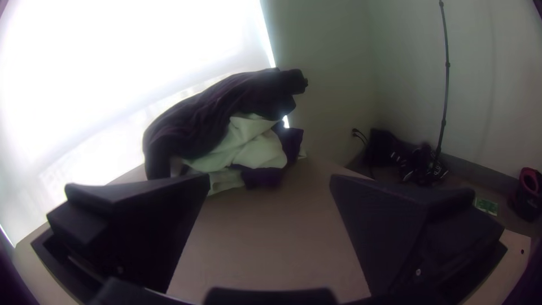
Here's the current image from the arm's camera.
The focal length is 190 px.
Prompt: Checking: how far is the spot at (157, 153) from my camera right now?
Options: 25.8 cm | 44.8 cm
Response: 25.8 cm

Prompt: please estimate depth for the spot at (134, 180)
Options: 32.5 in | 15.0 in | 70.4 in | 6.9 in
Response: 15.0 in

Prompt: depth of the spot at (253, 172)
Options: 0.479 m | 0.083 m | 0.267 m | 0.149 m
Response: 0.267 m

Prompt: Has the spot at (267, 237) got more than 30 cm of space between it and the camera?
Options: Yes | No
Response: No

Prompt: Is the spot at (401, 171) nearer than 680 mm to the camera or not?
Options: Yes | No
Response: No

